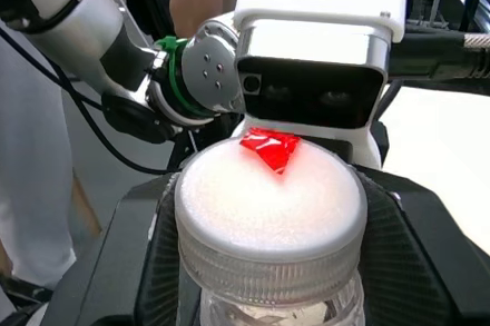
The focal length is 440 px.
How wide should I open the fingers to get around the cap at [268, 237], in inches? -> 1.3 inches
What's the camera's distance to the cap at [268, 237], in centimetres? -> 7.4 centimetres
